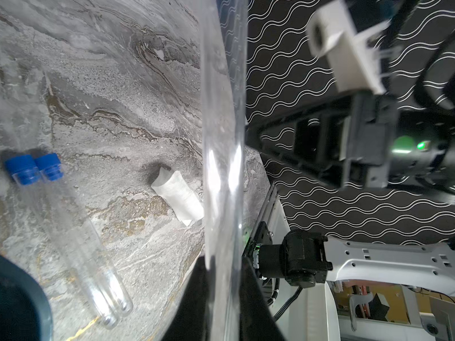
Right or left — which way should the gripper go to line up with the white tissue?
left
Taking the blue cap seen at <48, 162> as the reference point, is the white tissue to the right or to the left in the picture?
right
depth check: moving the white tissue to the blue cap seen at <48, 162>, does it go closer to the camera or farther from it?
closer
